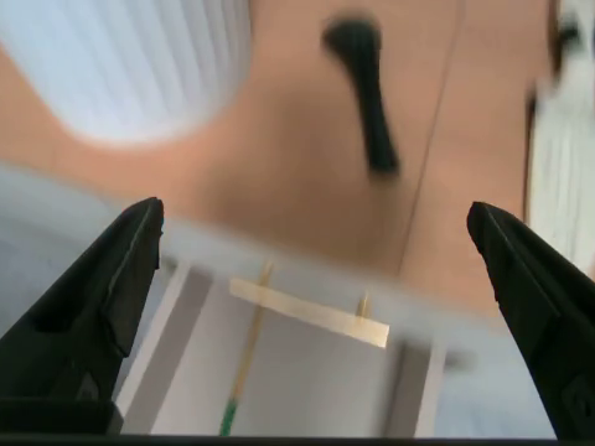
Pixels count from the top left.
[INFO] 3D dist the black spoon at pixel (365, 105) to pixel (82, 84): 7.2 inches
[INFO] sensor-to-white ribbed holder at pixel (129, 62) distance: 8.4 inches
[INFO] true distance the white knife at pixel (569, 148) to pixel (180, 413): 22.4 inches
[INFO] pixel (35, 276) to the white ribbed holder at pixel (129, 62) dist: 39.9 inches
